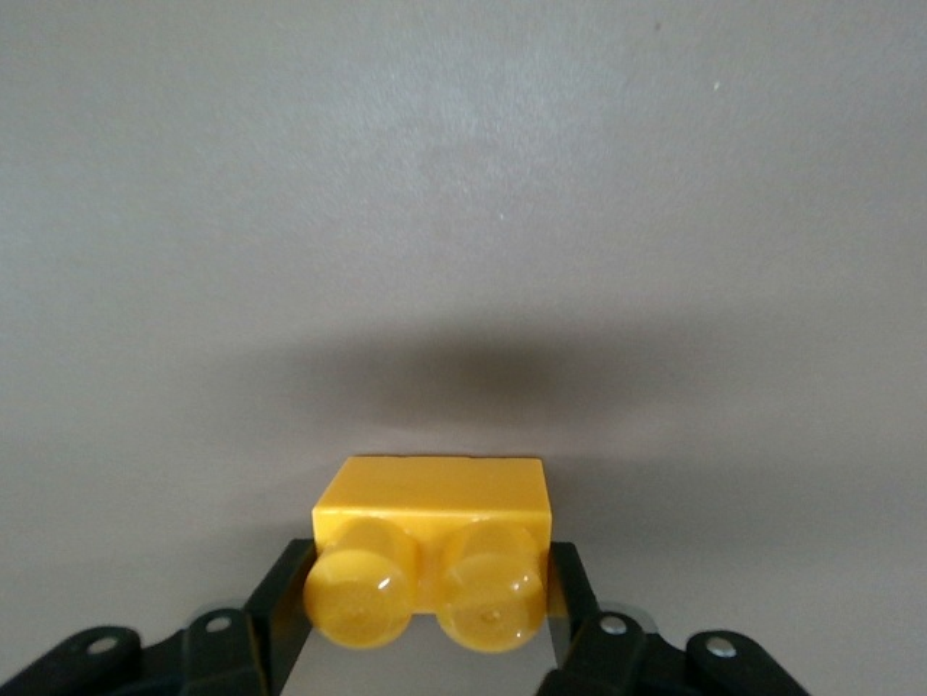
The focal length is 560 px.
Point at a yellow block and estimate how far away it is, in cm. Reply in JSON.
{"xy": [442, 537], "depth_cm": 14.6}
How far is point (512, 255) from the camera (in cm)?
17.0
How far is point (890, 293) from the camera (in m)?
0.168
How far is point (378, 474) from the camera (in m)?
0.166
